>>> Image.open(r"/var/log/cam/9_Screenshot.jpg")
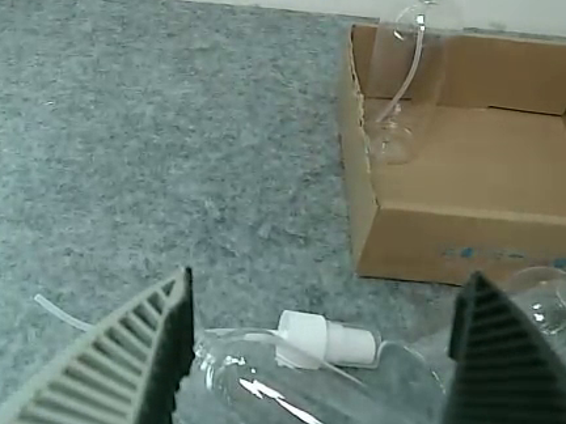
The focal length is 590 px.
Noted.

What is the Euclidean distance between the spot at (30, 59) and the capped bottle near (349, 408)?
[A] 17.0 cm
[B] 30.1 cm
B
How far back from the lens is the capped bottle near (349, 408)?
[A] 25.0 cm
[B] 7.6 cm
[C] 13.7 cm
A
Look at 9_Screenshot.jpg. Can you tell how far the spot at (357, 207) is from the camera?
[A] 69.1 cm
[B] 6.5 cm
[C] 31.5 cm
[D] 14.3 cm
C
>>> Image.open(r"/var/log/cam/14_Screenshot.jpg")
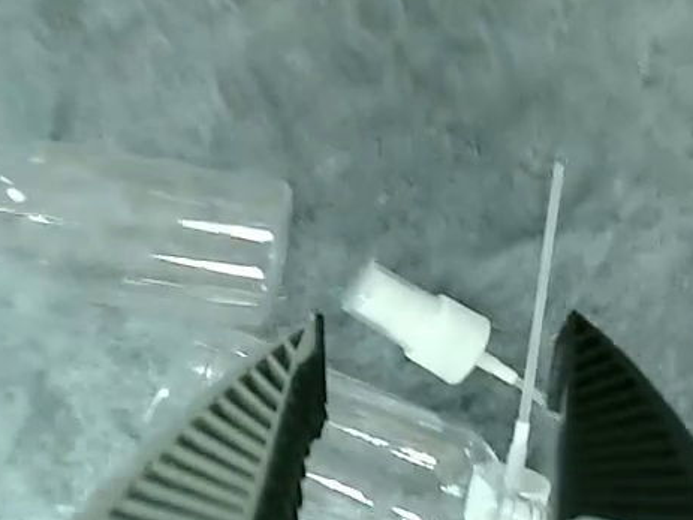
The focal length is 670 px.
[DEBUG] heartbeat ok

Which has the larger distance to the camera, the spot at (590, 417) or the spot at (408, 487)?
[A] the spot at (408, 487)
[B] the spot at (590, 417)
A
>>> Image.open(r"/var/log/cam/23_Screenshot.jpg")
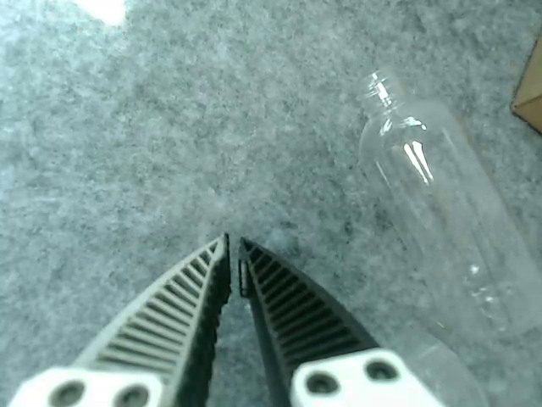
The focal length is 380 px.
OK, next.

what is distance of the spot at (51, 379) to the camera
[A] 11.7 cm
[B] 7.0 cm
B
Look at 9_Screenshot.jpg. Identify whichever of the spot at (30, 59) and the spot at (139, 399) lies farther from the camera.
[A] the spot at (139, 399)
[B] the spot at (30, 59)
B
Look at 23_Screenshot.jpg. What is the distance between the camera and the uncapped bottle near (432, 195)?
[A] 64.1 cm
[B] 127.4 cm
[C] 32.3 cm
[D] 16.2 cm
D
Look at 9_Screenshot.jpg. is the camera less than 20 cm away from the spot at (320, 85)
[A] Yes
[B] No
B
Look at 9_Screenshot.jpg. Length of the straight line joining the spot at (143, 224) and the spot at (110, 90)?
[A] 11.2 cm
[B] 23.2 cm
A
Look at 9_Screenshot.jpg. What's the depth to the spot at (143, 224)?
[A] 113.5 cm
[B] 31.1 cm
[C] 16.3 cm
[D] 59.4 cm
B
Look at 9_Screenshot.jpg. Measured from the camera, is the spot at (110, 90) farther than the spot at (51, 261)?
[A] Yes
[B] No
A
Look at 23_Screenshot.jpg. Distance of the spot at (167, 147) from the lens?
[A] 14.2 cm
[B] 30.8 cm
A
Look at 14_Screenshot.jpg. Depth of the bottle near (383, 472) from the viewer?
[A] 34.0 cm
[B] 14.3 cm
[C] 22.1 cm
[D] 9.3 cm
C
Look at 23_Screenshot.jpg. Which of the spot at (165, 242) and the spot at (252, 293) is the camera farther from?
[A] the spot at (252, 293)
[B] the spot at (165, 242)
B
